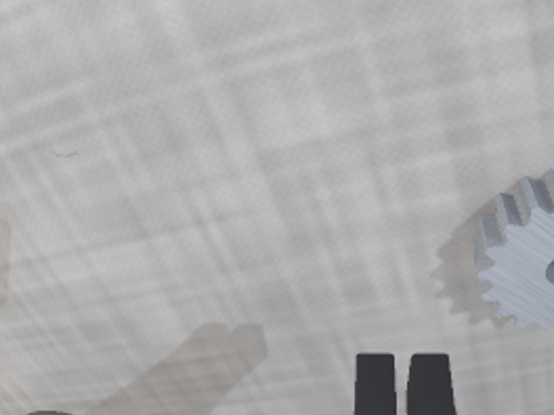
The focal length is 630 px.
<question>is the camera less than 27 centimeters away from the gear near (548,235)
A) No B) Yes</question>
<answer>B) Yes</answer>
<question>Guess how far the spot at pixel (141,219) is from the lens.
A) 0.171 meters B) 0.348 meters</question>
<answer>A) 0.171 meters</answer>
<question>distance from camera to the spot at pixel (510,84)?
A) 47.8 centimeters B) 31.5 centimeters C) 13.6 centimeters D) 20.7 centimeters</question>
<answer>C) 13.6 centimeters</answer>
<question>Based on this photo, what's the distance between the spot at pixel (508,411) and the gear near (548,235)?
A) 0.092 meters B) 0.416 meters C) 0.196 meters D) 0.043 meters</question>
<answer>A) 0.092 meters</answer>
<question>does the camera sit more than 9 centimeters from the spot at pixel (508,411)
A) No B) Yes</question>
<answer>B) Yes</answer>
